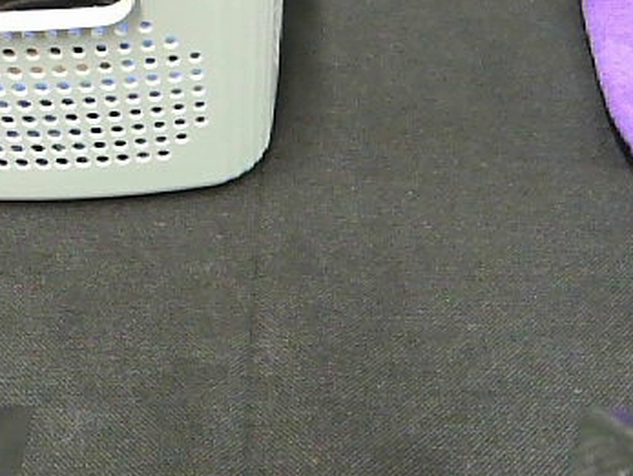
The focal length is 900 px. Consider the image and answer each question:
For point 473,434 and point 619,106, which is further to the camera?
point 619,106

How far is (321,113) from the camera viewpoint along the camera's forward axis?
19.73 inches

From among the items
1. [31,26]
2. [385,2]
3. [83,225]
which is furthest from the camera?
[385,2]

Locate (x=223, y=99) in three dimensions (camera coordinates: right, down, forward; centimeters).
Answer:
(-4.3, -6.5, 41.7)

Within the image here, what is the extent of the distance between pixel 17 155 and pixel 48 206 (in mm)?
39

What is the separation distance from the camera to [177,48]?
385 millimetres

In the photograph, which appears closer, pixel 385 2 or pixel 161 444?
pixel 161 444

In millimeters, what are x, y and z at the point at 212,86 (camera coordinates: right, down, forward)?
(-47, -69, 408)

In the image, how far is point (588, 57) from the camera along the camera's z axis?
1.763 feet

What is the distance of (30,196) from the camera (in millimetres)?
447

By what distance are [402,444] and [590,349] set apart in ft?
0.32

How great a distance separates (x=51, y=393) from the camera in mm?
387

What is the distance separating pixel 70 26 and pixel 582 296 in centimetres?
25.9

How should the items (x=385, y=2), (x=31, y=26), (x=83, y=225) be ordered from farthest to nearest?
(x=385, y=2) → (x=83, y=225) → (x=31, y=26)

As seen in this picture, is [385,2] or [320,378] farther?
[385,2]

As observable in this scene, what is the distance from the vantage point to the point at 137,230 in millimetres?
447

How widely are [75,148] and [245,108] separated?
84 mm

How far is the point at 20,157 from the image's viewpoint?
0.42 meters

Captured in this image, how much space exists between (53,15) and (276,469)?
0.21 m

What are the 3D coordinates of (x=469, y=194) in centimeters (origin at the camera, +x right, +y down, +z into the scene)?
(7.7, -2.2, 46.9)

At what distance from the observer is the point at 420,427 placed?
0.39 meters

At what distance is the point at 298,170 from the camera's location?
0.47 m

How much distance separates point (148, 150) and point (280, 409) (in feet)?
0.46
